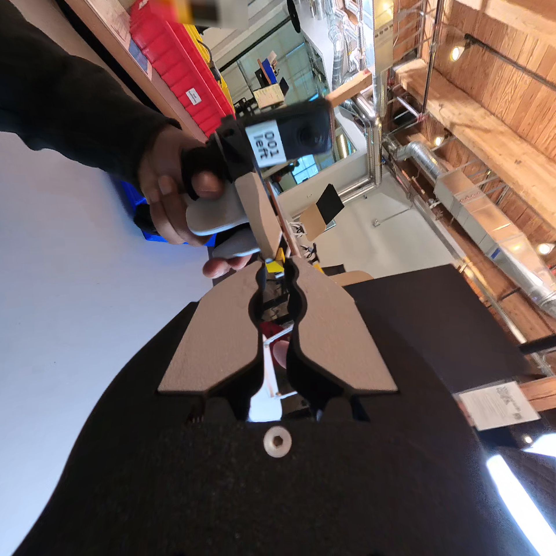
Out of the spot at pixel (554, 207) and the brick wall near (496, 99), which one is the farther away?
The brick wall near (496, 99) is further.
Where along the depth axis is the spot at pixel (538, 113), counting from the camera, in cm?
Close to 242.4 centimeters.
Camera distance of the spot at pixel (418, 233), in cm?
Somewhere near 465.1 centimeters.
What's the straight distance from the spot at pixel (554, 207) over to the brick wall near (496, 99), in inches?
I'd say 59.5 inches.
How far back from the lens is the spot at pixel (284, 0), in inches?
Close to 189.0 inches.
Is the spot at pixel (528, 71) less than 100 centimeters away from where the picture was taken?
no
